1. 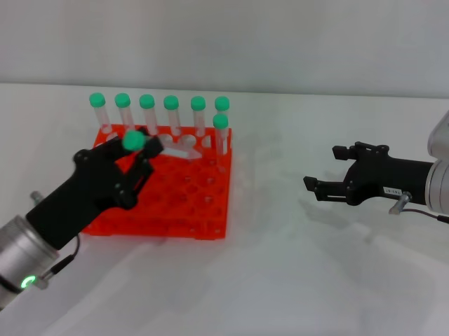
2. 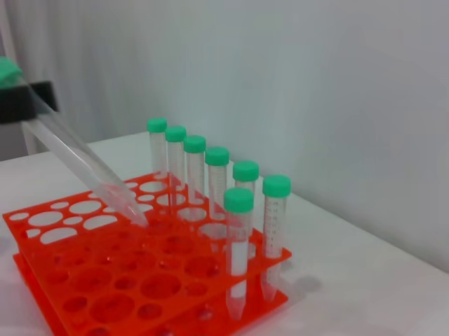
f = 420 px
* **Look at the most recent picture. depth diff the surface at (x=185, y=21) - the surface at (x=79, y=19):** -11.3 inches
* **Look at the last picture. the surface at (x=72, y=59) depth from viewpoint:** 40.5 inches
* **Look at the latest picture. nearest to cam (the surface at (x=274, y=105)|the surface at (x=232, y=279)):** the surface at (x=232, y=279)
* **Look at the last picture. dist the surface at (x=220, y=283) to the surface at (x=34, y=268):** 5.7 inches
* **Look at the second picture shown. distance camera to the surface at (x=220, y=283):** 12.3 inches
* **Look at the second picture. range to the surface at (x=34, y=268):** 13.1 inches
